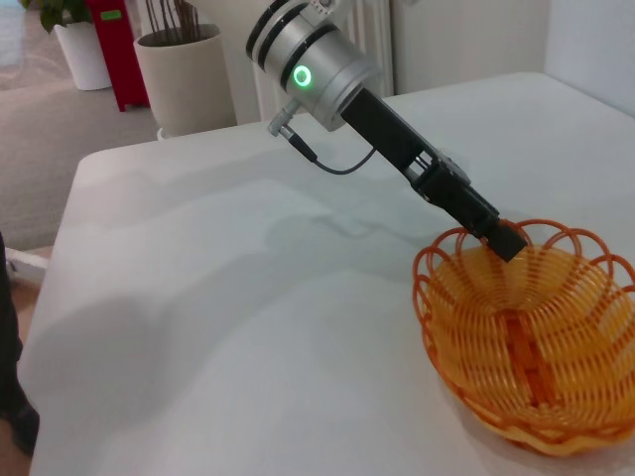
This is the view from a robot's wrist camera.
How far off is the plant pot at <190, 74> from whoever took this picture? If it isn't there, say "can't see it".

1723 millimetres

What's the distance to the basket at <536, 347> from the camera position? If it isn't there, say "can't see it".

346 millimetres

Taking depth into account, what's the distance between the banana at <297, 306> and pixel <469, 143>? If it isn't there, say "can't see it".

can't see it

